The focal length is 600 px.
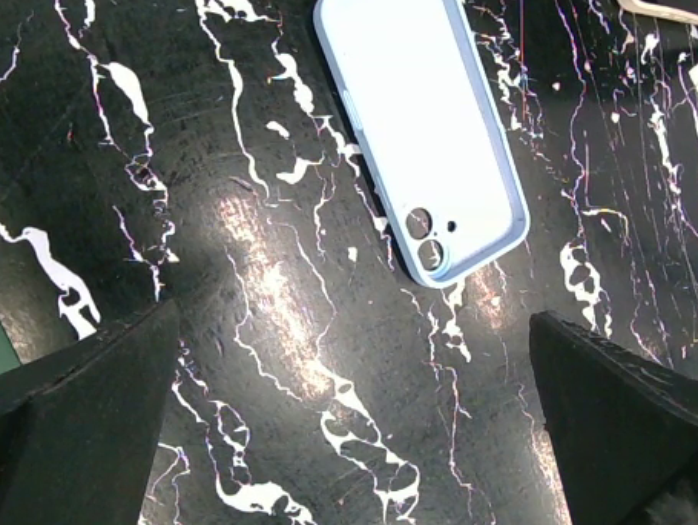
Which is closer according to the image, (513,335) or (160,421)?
(160,421)

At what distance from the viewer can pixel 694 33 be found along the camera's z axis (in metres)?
0.374

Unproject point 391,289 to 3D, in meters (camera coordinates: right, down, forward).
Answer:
(0.022, 0.013, 0.300)

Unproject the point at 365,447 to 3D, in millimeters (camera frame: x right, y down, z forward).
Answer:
(9, 92, 302)

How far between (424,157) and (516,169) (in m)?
0.061

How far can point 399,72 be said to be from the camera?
0.287 metres

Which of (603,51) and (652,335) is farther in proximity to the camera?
(652,335)

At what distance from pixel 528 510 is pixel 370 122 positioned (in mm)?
241

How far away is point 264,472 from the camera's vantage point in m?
0.281

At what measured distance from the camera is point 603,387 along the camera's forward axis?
0.106 m

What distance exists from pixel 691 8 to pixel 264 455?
364mm

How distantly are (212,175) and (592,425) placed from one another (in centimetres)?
19.4

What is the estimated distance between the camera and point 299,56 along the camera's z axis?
10.64 inches

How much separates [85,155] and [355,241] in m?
0.124

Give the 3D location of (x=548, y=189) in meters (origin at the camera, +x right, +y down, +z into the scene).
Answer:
(0.113, -0.041, 0.335)

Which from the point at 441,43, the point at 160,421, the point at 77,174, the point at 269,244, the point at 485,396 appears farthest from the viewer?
the point at 485,396

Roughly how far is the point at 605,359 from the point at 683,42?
35.0 centimetres

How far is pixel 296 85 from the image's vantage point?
271mm

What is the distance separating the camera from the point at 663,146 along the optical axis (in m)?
0.371

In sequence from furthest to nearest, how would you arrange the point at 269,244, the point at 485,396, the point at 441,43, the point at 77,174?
the point at 485,396 > the point at 441,43 > the point at 269,244 > the point at 77,174

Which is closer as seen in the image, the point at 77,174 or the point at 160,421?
the point at 160,421

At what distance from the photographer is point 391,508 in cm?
31.1

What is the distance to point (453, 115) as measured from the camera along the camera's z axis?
30.2 centimetres
